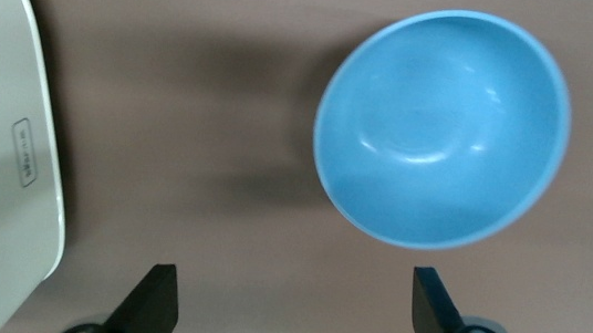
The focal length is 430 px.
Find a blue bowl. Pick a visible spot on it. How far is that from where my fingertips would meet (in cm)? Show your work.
Where the fingertips would meet: pixel (296, 278), depth ≈ 16.4 cm
Blue bowl: pixel (444, 127), depth ≈ 26.6 cm
Forward = object depth - fingertip depth = 26.6 - 16.4 = 10.2 cm
Right of the fingertips ≈ 8.5 cm
Down from the fingertips ≈ -5.5 cm
Total distance = sqrt(forward^2 + right^2 + down^2) = sqrt(10.2^2 + 8.5^2 + (-5.5)^2) = 14.4 cm
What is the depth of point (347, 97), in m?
0.240
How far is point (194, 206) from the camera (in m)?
0.291
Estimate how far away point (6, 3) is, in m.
0.219
